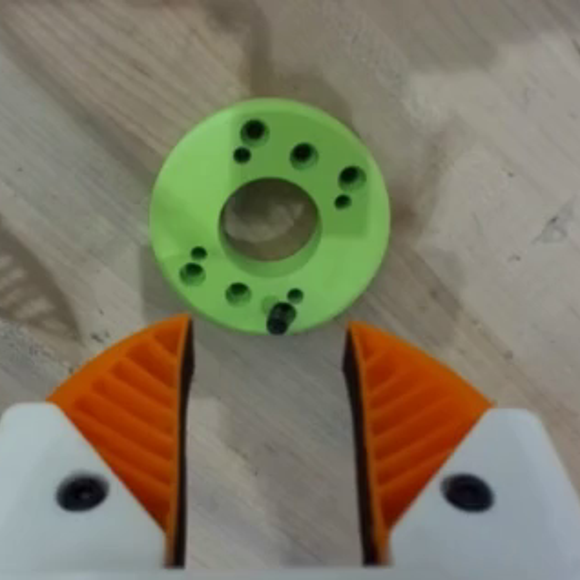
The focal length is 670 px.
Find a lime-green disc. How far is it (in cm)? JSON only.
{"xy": [272, 137], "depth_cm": 23.0}
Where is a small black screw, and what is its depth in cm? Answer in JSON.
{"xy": [81, 493], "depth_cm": 14.9}
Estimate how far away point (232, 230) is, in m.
0.262
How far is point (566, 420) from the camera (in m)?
0.303
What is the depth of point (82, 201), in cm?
25.8
